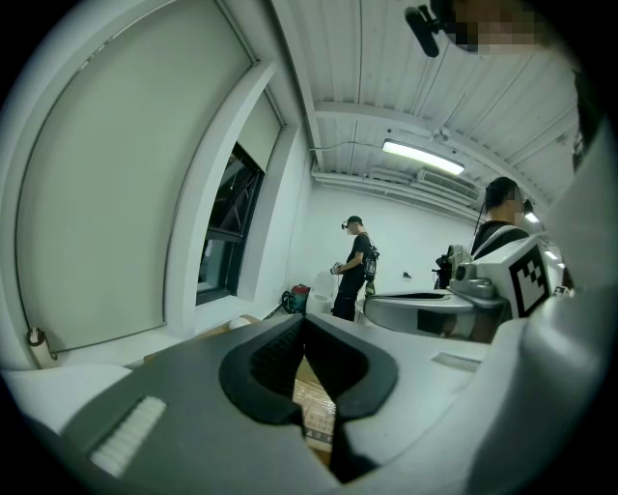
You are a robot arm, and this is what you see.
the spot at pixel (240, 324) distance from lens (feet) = 2.5
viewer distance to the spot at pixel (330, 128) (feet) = 5.9
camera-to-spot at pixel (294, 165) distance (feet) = 5.8
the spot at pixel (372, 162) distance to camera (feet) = 7.6
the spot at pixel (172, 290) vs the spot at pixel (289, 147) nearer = spot at pixel (172, 290)
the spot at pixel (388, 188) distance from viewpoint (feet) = 7.8
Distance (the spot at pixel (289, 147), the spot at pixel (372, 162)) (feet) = 5.4
